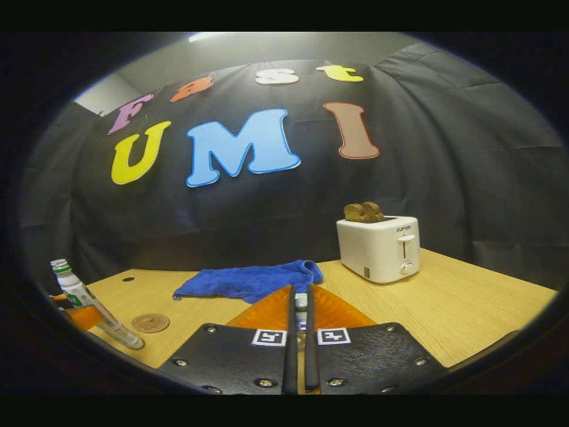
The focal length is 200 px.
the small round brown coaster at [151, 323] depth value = 24.2 cm
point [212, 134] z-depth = 57.4 cm
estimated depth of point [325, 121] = 53.8 cm
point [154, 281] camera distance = 53.0 cm
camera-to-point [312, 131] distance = 54.2 cm
